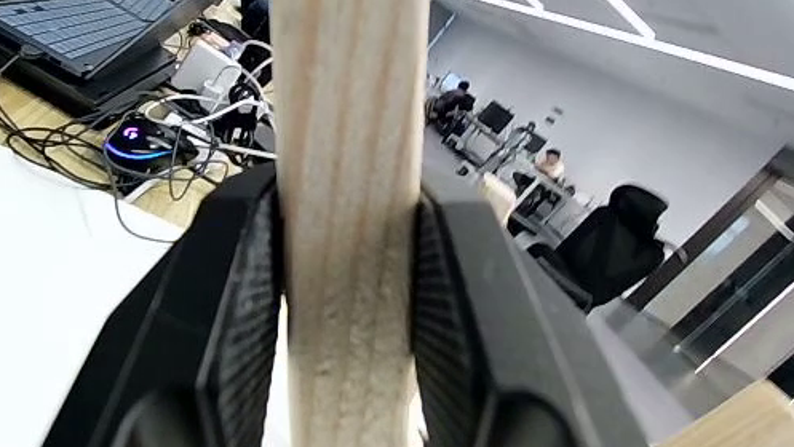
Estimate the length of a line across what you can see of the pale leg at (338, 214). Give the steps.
True span ~ 2.2 cm
Opposite edges: (281, 214), (414, 214)
Apparent span = 414 - 281 = 133 px
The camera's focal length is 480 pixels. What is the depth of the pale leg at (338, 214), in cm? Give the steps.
Distance from the camera = focal length * true span / apparent span = 480 * 2.2 / 133 = 7.9 cm
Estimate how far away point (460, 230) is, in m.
0.070
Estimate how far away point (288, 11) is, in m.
0.072
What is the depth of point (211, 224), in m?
0.073
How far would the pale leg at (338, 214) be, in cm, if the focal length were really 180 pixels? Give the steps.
Distance from the camera = focal length * true span / apparent span = 180 * 2.2 / 133 = 3.0 cm
